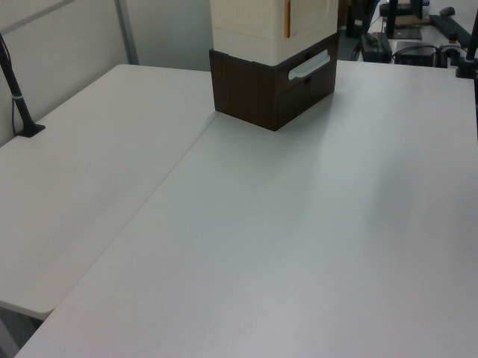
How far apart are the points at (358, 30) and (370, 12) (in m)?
0.048
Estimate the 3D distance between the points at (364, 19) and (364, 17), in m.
0.014
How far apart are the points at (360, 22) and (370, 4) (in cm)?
4.6
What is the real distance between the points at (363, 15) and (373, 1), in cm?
5.5
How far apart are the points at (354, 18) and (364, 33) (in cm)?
5.9
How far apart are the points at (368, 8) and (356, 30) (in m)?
0.056
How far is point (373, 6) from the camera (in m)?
1.033
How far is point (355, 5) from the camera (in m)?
0.989
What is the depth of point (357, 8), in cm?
100.0
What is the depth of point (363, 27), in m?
1.051
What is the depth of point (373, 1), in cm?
102.9
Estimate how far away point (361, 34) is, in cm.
106.1
